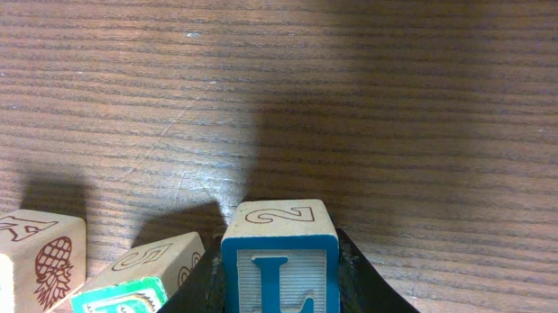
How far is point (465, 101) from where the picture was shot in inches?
3.71

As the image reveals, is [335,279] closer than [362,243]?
Yes

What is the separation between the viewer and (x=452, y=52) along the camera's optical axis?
0.09 meters

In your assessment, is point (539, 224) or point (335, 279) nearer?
point (335, 279)

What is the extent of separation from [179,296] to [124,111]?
71 mm

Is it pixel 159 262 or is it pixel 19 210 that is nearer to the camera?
pixel 159 262

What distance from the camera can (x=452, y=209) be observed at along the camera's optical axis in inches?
3.93

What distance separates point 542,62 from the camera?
0.298 ft

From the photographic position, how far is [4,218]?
0.10 m

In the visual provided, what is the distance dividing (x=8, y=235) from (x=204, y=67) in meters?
0.08

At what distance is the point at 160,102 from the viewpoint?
0.10 m

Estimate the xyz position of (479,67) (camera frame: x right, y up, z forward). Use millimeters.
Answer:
(63, 28, 92)

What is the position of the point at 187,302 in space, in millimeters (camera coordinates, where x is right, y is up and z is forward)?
(-19, -30, 60)

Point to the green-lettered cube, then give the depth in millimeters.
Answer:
(123, 295), 81 millimeters

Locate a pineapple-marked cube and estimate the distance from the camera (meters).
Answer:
(37, 254), 0.091 meters

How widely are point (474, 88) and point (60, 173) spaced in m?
0.15

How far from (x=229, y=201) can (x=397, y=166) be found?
0.195 ft

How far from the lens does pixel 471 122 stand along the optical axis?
0.312 feet

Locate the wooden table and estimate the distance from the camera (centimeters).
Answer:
(349, 101), 9.7 centimeters

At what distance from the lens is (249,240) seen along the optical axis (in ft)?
0.24

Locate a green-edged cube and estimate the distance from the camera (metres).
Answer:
(135, 281), 0.081 metres
